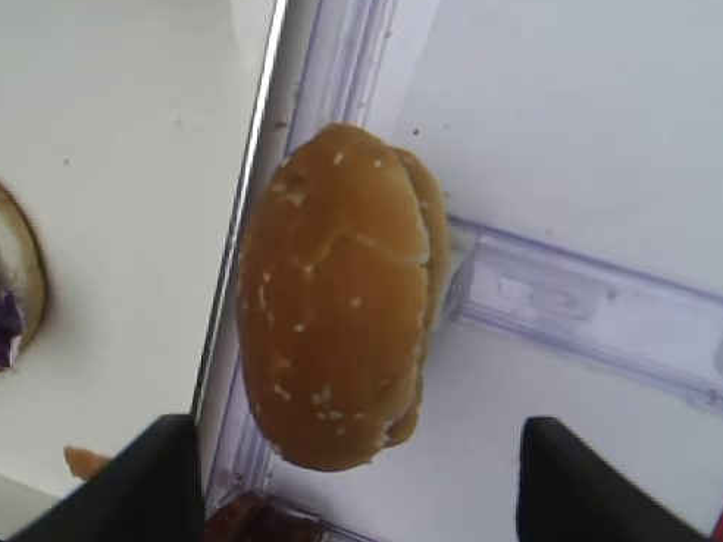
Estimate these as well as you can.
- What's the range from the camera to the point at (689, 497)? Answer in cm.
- 24.2 centimeters
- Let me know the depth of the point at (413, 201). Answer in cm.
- 15.9 centimeters
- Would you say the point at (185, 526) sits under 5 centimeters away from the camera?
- no
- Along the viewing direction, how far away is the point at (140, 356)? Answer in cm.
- 28.1 centimeters
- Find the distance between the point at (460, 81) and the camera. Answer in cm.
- 23.1 centimeters
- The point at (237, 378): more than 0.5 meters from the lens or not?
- no
